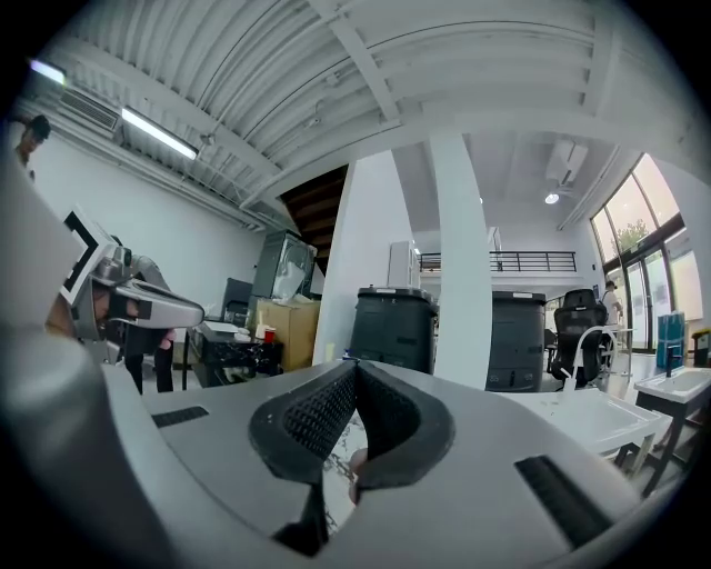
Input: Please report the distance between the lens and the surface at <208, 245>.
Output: About 258 cm
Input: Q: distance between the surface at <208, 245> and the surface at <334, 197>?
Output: About 262 cm
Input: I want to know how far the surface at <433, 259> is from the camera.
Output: About 591 cm
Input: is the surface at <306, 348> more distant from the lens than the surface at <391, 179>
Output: No
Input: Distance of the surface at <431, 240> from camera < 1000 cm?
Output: Yes
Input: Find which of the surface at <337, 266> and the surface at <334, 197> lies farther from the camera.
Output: The surface at <334, 197>
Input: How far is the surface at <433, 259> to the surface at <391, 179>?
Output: About 418 cm
